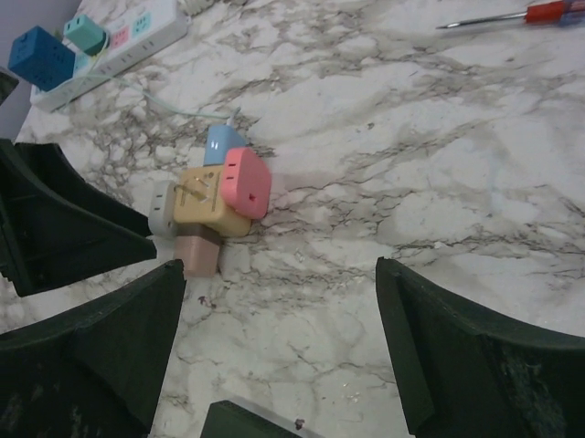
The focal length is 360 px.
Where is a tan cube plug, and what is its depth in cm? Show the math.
Location: (199, 204)
Opposite edges: (212, 166), (212, 228)
Size in the image = 228 − 166 = 62 px
True size ≈ 5.9 cm
Distance from the camera = focal length × true size / size in the image = 360 × 5.9 / 62 = 34.3 cm
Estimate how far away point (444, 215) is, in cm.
29.7
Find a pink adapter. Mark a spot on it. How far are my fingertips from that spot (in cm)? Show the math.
Where the fingertips would meet: pixel (281, 268), depth ≈ 14.9 cm
Pink adapter: pixel (247, 180), depth ≈ 32.4 cm
Ahead = object depth − fingertip depth = 32.4 − 14.9 = 17.5 cm
Right of the fingertips ≈ -3.8 cm
Down from the fingertips ≈ -5.7 cm
Total distance = √(ahead² + right² + down²) = √(17.5² + (-3.8)² + (-5.7)²) = 18.8 cm
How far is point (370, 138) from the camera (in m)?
0.347
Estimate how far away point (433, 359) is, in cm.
8.9
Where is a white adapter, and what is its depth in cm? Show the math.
Location: (161, 221)
Opposite edges: (162, 181), (162, 236)
Size in the image = 236 − 181 = 55 px
True size ≈ 5.4 cm
Distance from the camera = focal length × true size / size in the image = 360 × 5.4 / 55 = 35.3 cm
